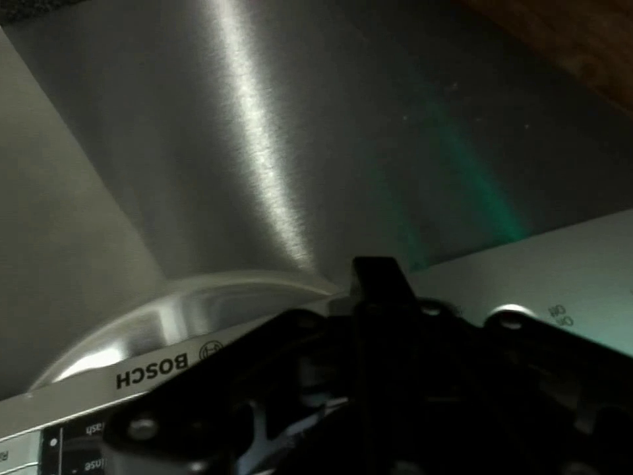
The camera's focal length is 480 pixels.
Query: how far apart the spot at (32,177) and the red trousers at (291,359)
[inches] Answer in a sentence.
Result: I don't see any red trousers in this image.
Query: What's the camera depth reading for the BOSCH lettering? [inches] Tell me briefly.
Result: About 8.5 in from the camera.
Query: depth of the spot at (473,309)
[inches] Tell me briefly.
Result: Somewhere near 8.6 in.
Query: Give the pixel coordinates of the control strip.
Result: (617,291)
